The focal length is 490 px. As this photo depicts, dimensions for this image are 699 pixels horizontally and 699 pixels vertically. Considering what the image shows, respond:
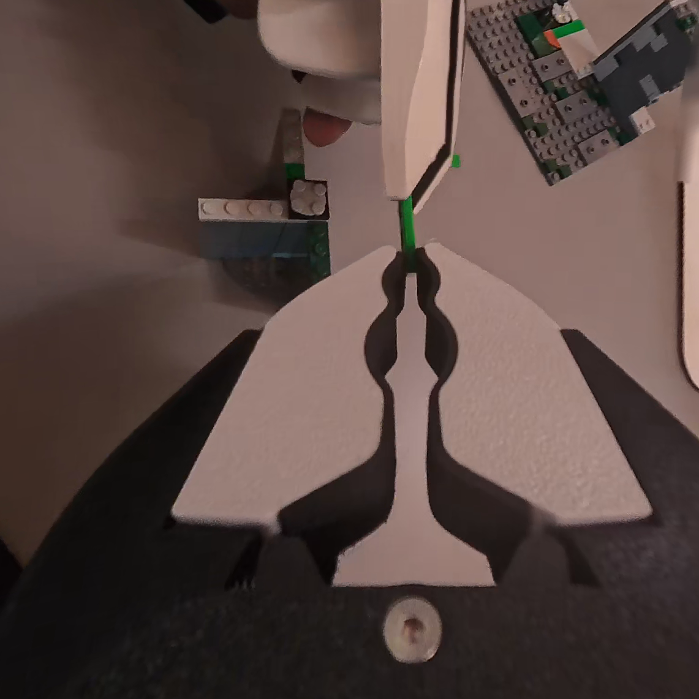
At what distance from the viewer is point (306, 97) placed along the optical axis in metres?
0.177

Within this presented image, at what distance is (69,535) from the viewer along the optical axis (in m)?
0.071

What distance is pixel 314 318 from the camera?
10.0cm

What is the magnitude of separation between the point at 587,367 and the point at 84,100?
0.258m

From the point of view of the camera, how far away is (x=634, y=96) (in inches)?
11.59

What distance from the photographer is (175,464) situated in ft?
0.252

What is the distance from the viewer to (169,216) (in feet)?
0.804

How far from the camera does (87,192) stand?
23.7cm

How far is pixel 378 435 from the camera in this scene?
0.077 metres

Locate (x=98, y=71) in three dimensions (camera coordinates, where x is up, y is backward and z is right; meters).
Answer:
(0.137, -0.240, -0.120)

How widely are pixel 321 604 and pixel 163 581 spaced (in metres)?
0.020

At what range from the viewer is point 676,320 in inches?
12.64

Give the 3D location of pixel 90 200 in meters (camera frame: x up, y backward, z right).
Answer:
(0.072, -0.237, -0.117)

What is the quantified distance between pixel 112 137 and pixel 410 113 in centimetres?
17.9

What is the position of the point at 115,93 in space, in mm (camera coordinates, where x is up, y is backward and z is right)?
(127, -241, -112)

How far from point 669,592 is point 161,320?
22.6 centimetres
